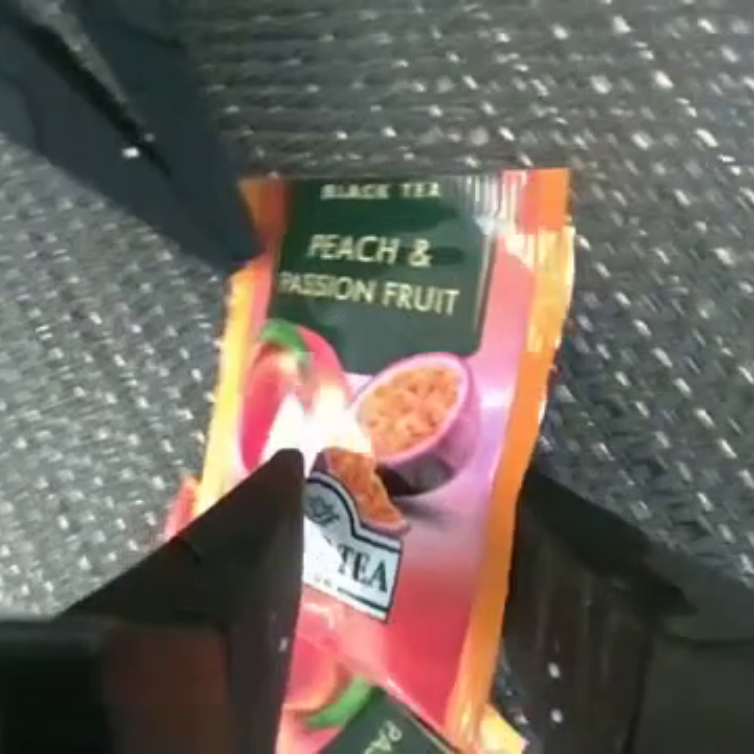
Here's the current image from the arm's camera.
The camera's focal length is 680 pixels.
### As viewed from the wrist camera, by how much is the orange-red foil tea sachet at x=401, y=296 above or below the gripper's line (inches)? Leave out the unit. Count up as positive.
+1.2

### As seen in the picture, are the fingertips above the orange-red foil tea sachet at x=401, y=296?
no

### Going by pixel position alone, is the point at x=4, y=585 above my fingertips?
no

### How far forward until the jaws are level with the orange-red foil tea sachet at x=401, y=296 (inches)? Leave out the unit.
0.2

